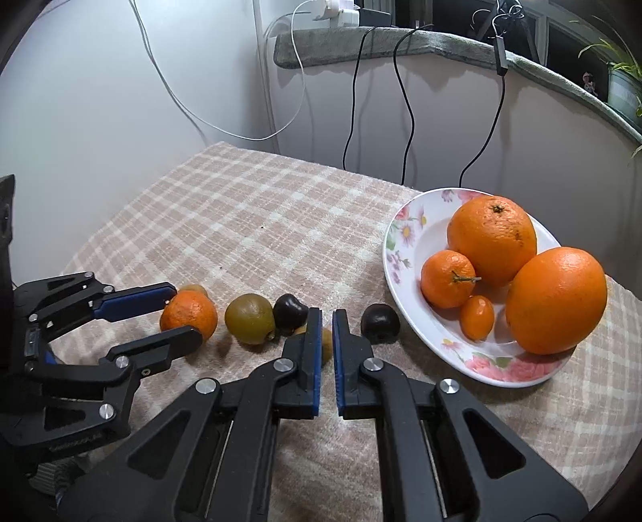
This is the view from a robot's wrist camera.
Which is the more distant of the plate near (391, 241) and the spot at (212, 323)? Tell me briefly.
The plate near (391, 241), by depth.
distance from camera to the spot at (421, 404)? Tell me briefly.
That's 0.06 m.
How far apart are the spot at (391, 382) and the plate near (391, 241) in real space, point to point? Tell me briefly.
Around 0.11 m, point to point.
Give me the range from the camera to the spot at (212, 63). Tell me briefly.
About 0.32 m from the camera.
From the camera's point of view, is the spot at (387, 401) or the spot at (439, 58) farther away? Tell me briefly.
Farther: the spot at (439, 58)
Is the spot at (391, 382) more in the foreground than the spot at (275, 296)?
yes
